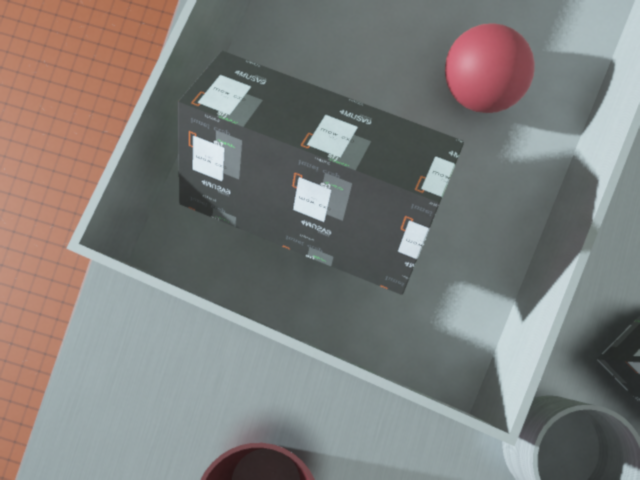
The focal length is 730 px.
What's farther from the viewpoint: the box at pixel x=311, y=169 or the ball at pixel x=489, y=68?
the ball
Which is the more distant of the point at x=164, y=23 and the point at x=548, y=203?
the point at x=164, y=23
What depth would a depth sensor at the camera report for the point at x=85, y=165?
~1.210 m
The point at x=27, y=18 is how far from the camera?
~1.244 m
